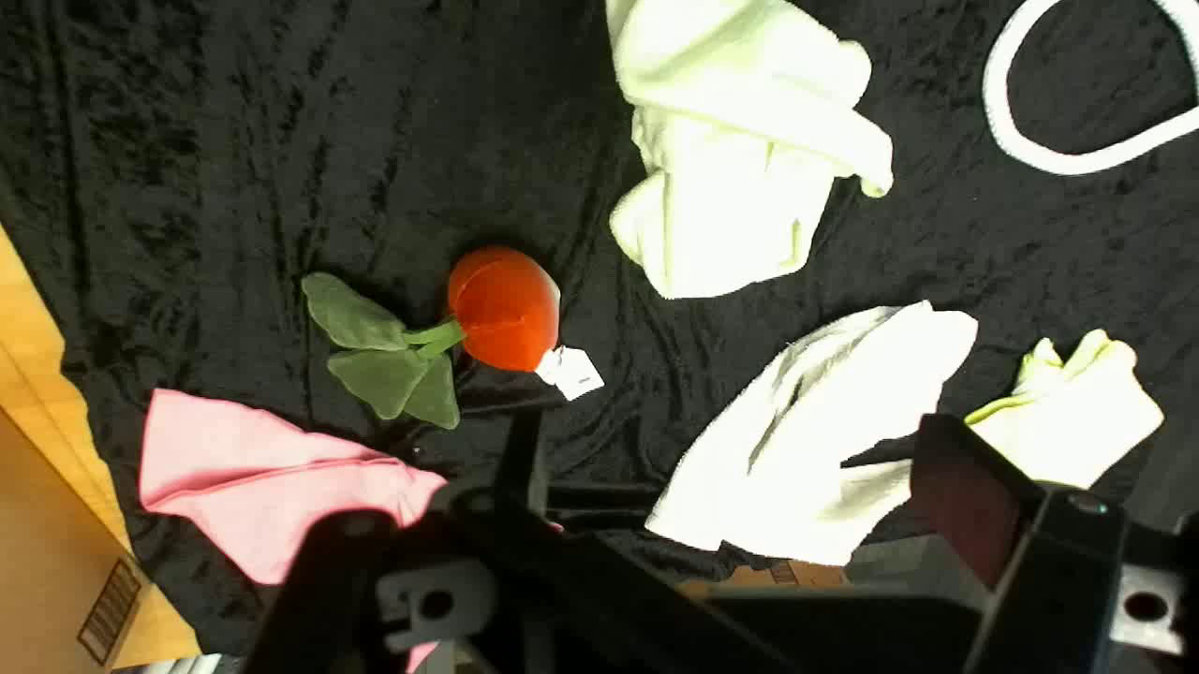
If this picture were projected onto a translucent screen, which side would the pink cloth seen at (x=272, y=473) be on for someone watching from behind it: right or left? right
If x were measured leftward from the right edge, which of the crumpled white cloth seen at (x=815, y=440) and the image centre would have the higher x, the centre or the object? the centre
